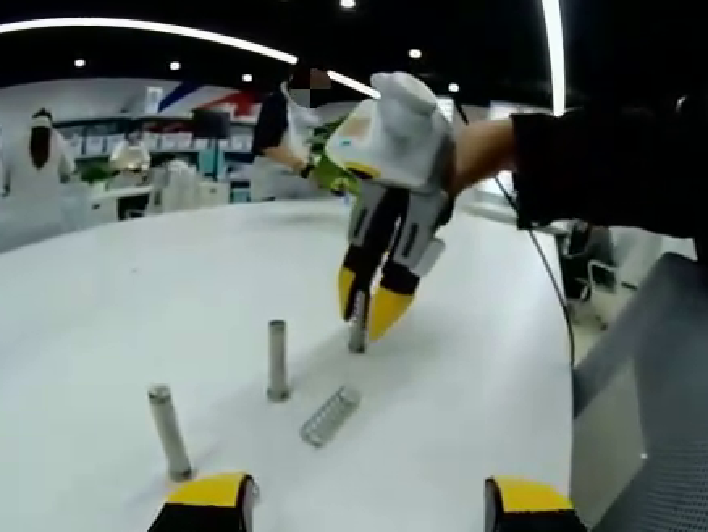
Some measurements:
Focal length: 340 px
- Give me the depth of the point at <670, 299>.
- 19.9 cm
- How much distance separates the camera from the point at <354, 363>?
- 28.4 cm
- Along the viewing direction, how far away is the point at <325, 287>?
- 46.3 cm
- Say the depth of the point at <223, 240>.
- 70.3 cm
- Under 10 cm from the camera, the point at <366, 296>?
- No
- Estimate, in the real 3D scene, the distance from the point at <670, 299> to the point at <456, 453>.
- 22.8 cm
